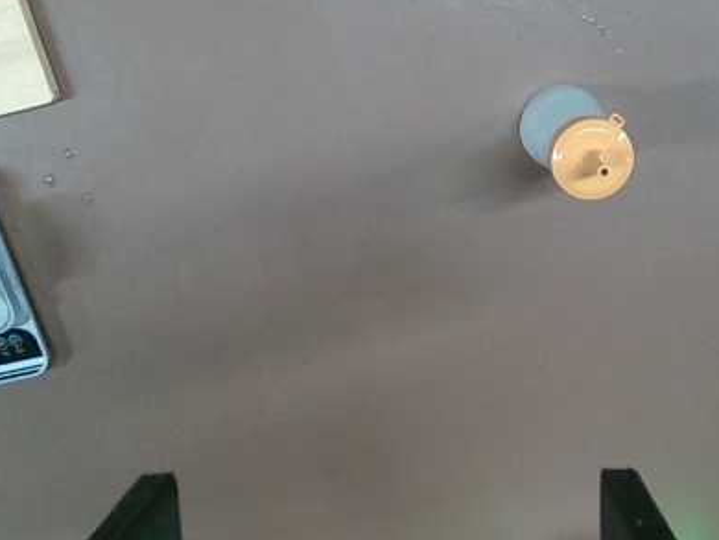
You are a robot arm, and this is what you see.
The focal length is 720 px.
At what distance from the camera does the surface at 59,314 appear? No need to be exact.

72 cm.

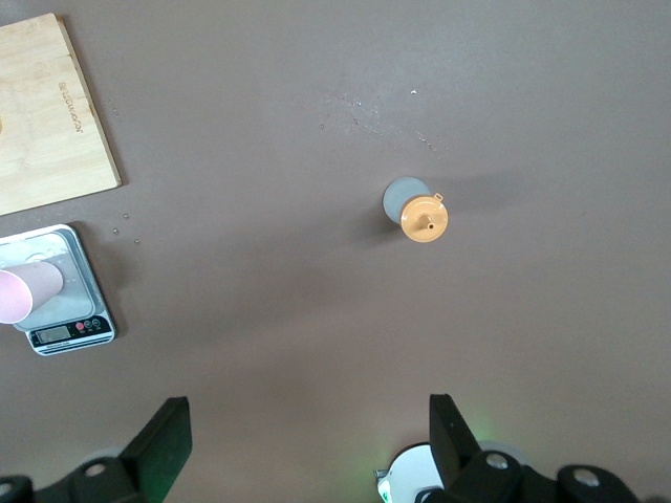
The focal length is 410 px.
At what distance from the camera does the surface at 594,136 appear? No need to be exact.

58 cm.

